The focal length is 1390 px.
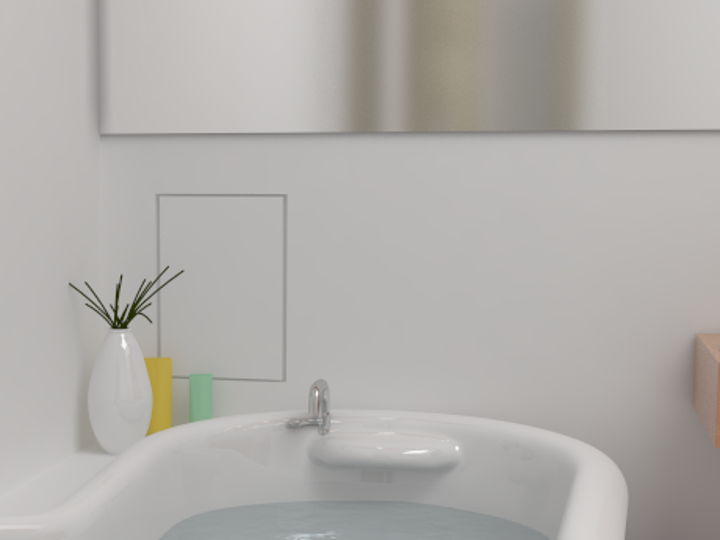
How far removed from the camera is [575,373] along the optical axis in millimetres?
2405

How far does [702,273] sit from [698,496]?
38cm

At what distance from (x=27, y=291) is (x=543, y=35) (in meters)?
0.95

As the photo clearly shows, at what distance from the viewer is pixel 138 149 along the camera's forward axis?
248cm

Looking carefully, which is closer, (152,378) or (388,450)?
(388,450)

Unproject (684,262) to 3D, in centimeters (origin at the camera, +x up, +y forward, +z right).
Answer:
(1, 237, 53)

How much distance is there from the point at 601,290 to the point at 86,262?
887mm

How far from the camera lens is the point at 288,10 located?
7.94 feet

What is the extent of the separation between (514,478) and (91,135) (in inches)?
37.1

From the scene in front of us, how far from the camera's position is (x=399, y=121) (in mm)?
2408

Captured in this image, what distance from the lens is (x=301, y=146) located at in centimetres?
244

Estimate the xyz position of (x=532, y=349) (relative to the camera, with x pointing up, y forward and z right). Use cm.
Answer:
(-14, 241, 29)

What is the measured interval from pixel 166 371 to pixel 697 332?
0.91 metres

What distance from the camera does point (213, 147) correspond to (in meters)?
2.46

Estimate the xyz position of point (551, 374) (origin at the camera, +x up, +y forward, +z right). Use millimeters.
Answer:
(-180, 2410, 325)

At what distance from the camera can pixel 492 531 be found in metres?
2.13

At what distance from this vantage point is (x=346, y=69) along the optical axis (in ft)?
7.92

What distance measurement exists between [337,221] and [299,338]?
0.22m

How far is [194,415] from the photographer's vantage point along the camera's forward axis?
2459 mm

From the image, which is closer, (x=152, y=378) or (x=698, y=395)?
(x=698, y=395)
